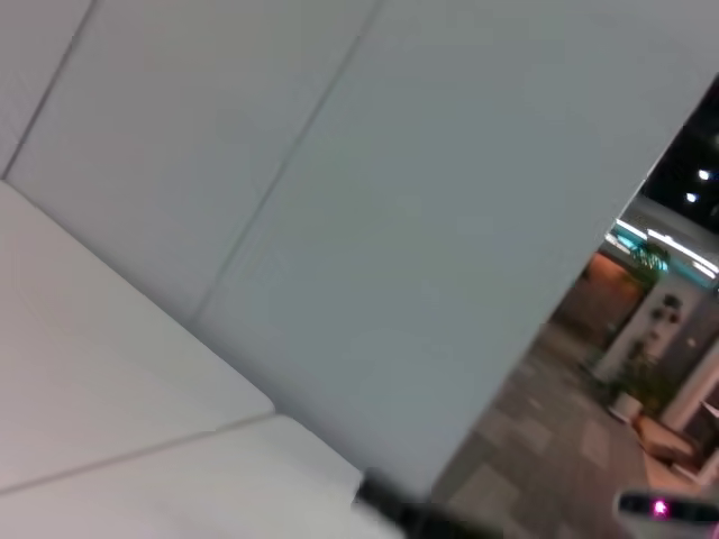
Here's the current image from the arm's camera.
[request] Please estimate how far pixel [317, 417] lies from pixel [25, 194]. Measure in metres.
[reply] 0.545 m
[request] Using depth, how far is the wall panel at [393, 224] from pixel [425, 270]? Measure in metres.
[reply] 0.068 m
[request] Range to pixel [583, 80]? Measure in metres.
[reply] 0.750 m
